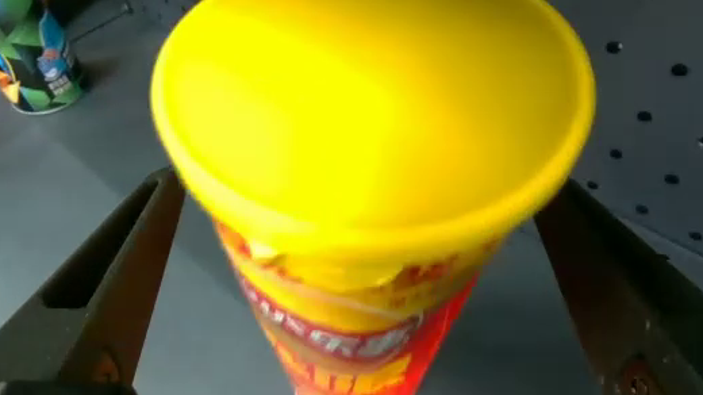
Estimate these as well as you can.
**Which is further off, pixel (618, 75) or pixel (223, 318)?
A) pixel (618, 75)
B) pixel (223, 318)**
B) pixel (223, 318)

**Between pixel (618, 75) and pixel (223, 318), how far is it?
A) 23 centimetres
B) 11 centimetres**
A) 23 centimetres

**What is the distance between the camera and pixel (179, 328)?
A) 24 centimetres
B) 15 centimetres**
A) 24 centimetres

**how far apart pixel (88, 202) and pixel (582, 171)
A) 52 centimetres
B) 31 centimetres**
B) 31 centimetres

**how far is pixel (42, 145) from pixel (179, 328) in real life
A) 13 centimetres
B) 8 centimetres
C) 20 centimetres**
C) 20 centimetres

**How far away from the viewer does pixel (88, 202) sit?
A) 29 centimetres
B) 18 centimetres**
A) 29 centimetres

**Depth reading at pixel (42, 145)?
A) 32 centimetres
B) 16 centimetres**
A) 32 centimetres

